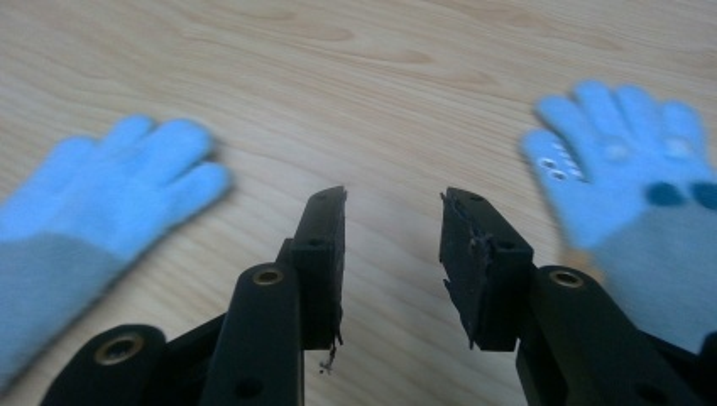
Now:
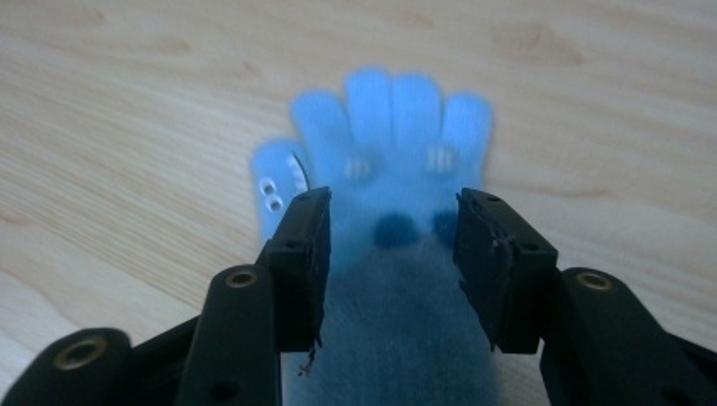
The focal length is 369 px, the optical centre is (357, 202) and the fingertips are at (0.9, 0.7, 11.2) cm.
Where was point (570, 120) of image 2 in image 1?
out of view
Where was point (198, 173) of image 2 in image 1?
[474, 153]
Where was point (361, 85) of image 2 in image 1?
[589, 92]
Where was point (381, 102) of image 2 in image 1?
[610, 104]
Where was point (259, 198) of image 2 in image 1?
[538, 172]
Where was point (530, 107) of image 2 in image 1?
out of view
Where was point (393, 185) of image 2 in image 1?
[645, 164]
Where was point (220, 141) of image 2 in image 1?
[483, 130]
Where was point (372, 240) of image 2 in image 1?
[647, 201]
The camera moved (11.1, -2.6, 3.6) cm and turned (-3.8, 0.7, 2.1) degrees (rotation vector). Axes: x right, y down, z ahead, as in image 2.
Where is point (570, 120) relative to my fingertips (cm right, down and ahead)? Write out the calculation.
Match in image 1: out of view, so can't triangulate
Depth: about 14.6 cm
Right of the camera = (x - centre x) * depth / focal length = (570 - 357) * 14.6 / 369 = 8.4 cm
Down from the camera = (y - centre y) * depth / focal length = (120 - 202) * 14.6 / 369 = -3.2 cm
Offset = (right, down, depth) - fingertips = (8.4, -3.2, 14.6) - (0.9, 0.7, 11.2) = (7.5, -3.9, 3.4) cm
Would the fingertips close on that exact spot? no
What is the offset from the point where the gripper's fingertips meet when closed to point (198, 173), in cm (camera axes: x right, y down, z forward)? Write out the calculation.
Match in image 1: (474, 153)
Lens distortion: small
Without the rotation = (474, 153) rotated by (3.8, -0.7, -2.1) degrees = (468, 124)
Disparity in x = 468 - 198 = 270 px
Pixels from centre = 468 - 357 = 111 px
Depth = (focal length * move right - pixels from centre * move ahead) / disparity = (369 * 11.1 - 111 * 3.6) / 270 = (4095.9 - 399.6) / 270 = 3696.3 / 270 = 13.7 cm
Right of the camera = (x - centre x) * depth / focal length = (198 - 357) * 13.7 / 369 = -5.9 cm
Down from the camera = (y - centre y) * depth / focal length = (173 - 202) * 13.7 / 369 = -1.1 cm
Offset = (right, down, depth) - fingertips = (-5.9, -1.1, 13.7) - (0.9, 0.7, 11.2) = (-6.8, -1.8, 2.5) cm
Would the fingertips close on that exact spot? no
